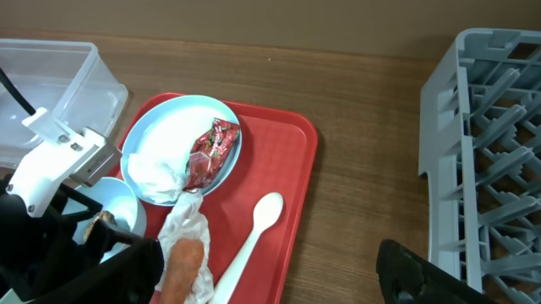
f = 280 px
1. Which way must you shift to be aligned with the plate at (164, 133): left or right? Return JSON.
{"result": "left"}
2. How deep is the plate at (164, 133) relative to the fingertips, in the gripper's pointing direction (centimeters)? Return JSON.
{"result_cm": 33.6}
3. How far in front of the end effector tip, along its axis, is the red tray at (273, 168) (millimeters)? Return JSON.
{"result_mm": 270}
